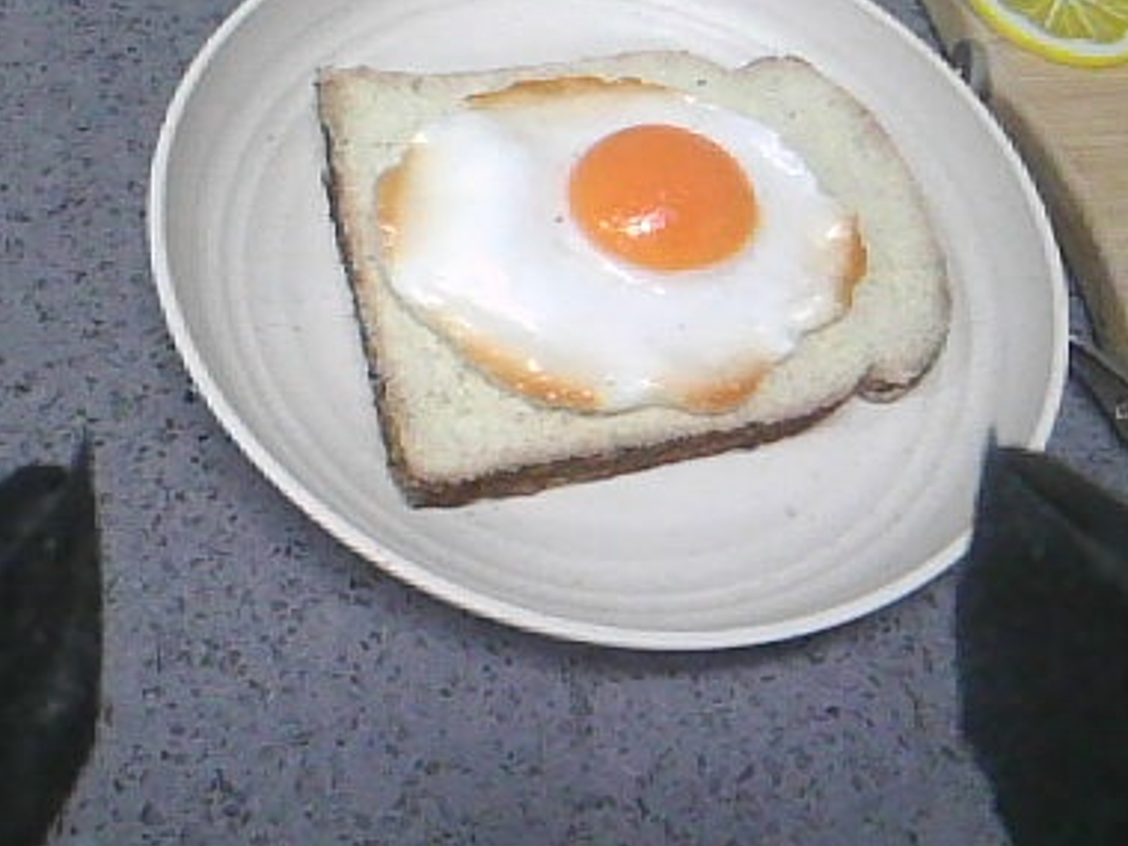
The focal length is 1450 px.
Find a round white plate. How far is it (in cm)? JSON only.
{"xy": [797, 535], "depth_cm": 29.6}
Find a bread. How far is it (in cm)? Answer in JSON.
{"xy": [467, 440], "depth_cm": 28.3}
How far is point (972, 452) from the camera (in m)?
0.307
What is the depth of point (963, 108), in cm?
34.9
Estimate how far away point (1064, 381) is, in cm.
33.5
